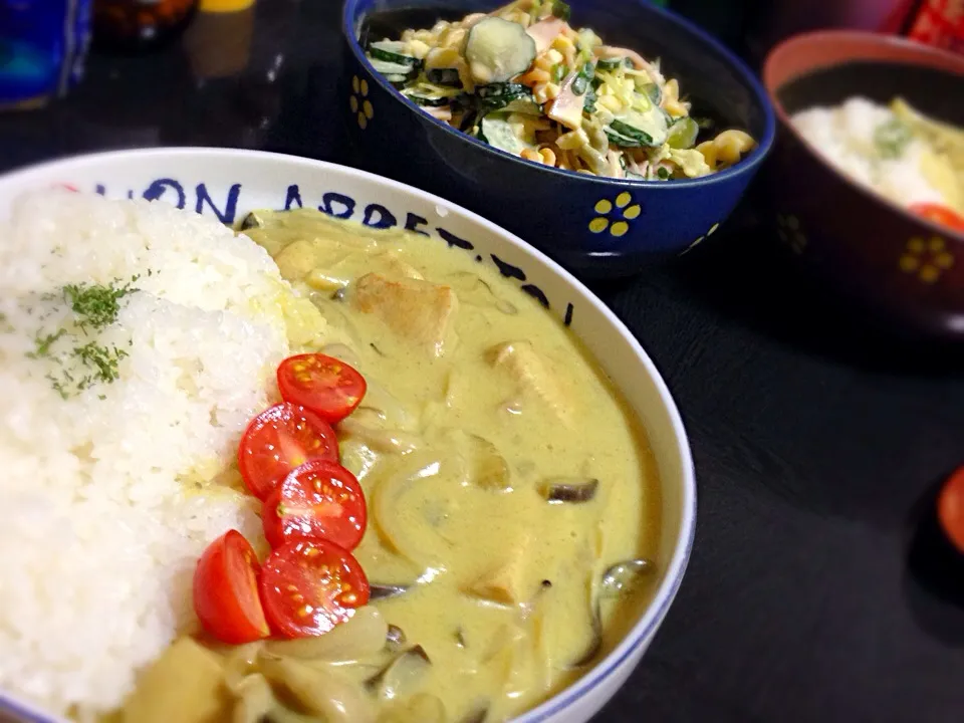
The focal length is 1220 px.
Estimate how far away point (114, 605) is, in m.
0.313
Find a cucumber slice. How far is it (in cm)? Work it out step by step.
Position in the image: (498, 50)
Opposite edges: (465, 54), (534, 45)
Apparent size = √((534 − 465)² + (54 − 45)²) = 70 px
Physical size ≈ 2.4 cm
Distance from the camera = focal length × physical size ÷ apparent size = 1220 × 2.4 ÷ 70 = 41.8 cm
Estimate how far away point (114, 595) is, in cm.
31.4
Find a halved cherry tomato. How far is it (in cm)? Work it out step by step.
Position in the image: (230, 590)
Opposite edges: (222, 535), (237, 644)
Apparent size = √((237 − 222)² + (644 − 535)²) = 110 px
Physical size ≈ 2.8 cm
Distance from the camera = focal length × physical size ÷ apparent size = 1220 × 2.8 ÷ 110 = 31.1 cm
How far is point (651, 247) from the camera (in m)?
0.422
